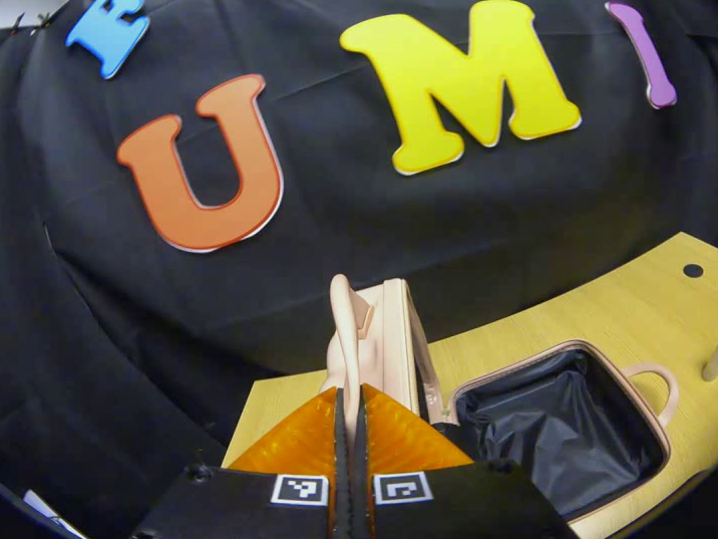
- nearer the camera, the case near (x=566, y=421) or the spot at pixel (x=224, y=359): The case near (x=566, y=421).
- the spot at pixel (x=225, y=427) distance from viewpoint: 655 millimetres.
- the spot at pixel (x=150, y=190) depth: 487 millimetres.
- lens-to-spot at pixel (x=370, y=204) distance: 502 millimetres.
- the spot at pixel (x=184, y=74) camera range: 399 millimetres.
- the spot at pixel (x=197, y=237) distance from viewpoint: 529 millimetres.
